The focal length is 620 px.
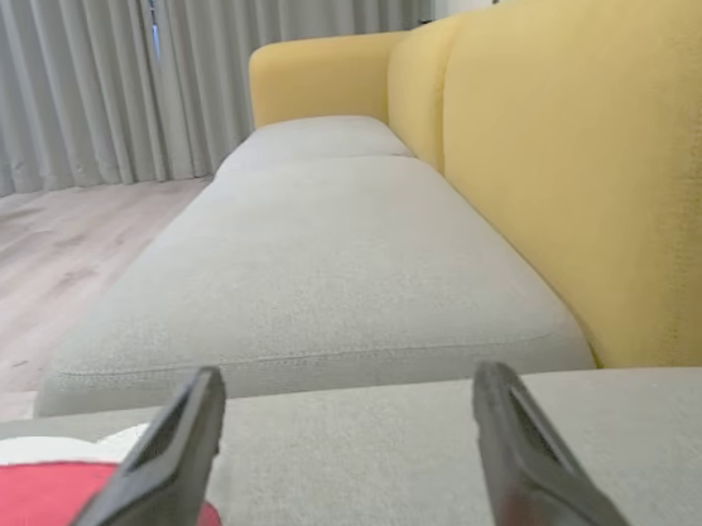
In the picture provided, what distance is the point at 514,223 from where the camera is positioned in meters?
0.935

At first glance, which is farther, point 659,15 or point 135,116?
point 135,116

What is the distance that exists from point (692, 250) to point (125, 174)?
3545 mm

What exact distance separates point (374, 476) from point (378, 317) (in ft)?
0.966

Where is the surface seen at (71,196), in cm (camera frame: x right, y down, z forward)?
(-150.8, -35.7, 338.4)

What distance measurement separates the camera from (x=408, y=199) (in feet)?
3.439

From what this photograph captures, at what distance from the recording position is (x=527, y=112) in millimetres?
883

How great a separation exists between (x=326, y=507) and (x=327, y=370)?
0.279 m

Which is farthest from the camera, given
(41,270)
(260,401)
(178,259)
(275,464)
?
(41,270)

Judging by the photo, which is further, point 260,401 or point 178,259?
point 178,259

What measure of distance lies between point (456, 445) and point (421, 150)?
1473mm

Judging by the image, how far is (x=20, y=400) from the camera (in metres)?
1.223

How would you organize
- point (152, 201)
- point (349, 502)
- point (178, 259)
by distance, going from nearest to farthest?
point (349, 502)
point (178, 259)
point (152, 201)

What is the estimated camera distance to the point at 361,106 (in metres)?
2.745

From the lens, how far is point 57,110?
139.38 inches

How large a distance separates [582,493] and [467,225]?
0.846m

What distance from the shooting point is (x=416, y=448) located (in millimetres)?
350

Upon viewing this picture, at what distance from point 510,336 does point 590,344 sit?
0.113m

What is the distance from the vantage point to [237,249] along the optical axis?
803 mm

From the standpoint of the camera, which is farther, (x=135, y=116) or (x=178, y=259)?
(x=135, y=116)

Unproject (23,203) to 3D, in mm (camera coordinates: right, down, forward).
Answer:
(-1718, -308, 3276)

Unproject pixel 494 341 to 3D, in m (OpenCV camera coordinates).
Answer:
(0.136, 0.075, 0.592)

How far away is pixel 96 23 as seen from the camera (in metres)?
3.440
